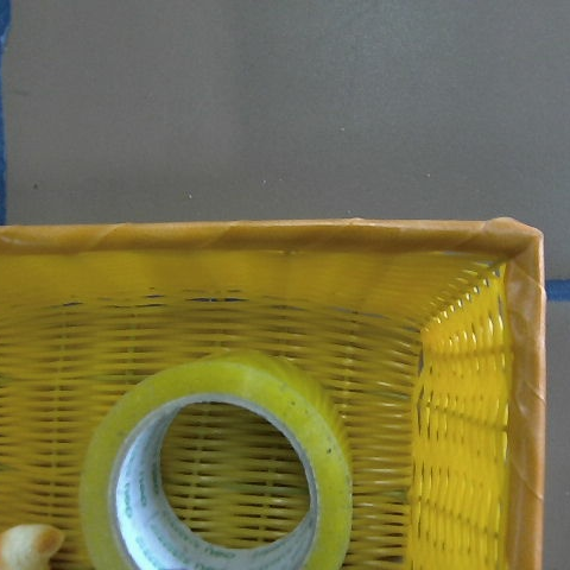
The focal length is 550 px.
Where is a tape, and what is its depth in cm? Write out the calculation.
Position in the image: (133, 531)
Opposite edges: (86, 460), (349, 460)
Apparent span = 349 - 86 = 263 px
Real span ≈ 10.4 cm
Depth = focal length * real span / apparent span = 550 * 10.4 / 263 = 21.7 cm
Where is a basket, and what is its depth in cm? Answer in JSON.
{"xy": [413, 317], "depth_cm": 24.9}
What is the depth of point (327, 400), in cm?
25.0
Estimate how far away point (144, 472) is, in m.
0.243
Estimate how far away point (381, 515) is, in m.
0.254
